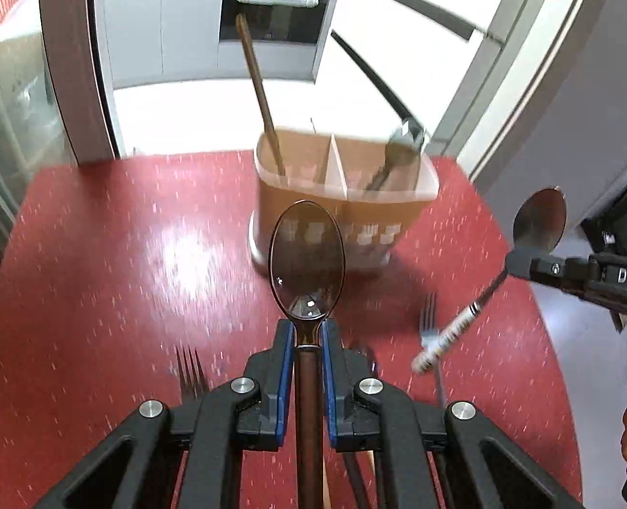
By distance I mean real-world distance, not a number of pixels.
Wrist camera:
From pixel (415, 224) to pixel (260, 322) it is eleven inches.
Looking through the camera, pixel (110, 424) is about eight inches away.
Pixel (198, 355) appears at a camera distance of eleven inches.
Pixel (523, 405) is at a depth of twelve inches.
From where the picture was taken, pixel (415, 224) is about seventeen inches away.
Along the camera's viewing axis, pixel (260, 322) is twelve inches out.
